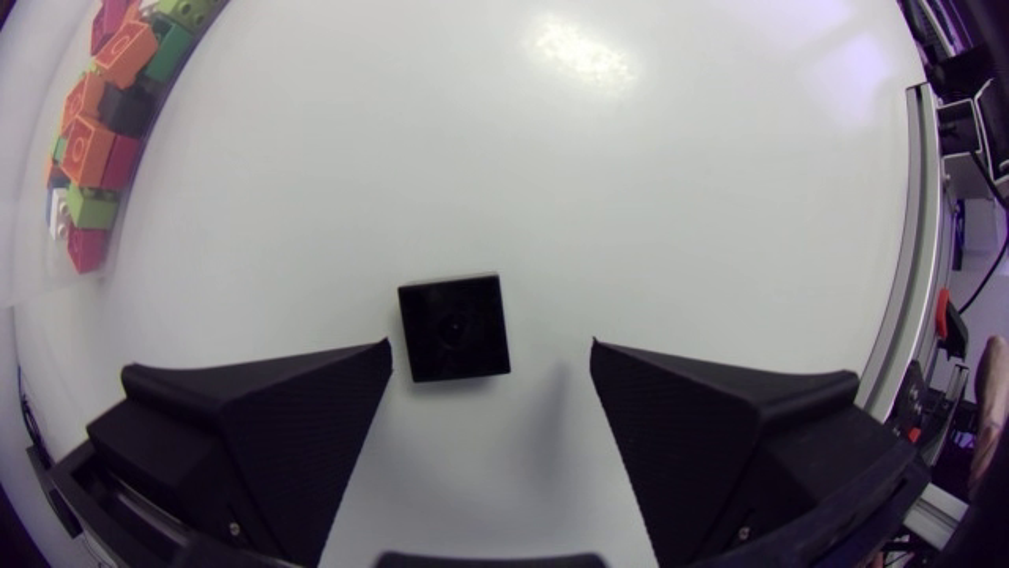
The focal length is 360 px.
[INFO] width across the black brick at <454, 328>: 3.2 centimetres.
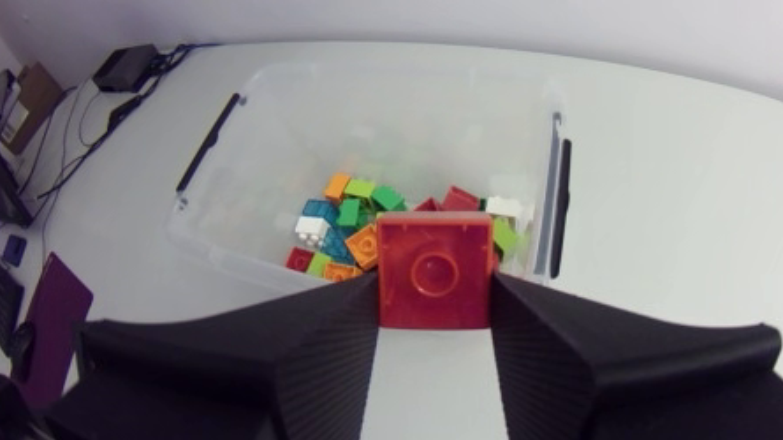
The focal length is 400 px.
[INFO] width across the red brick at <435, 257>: 3.3 centimetres.
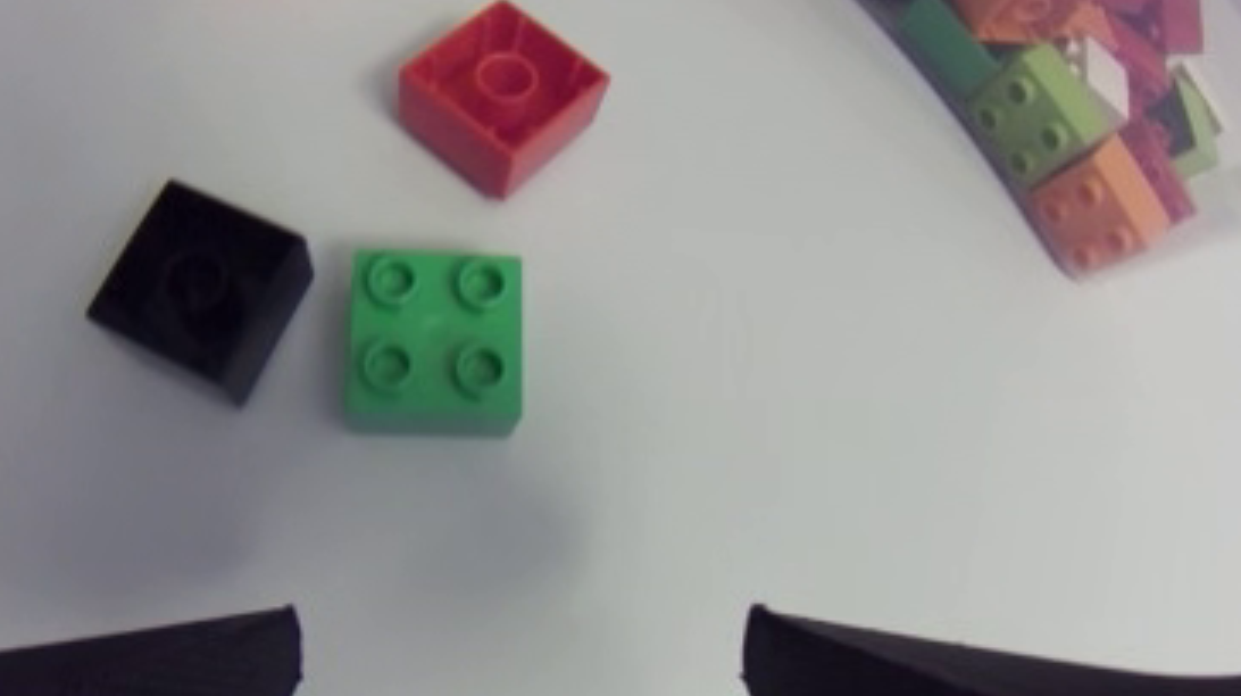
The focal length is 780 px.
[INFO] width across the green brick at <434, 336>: 3.1 centimetres.
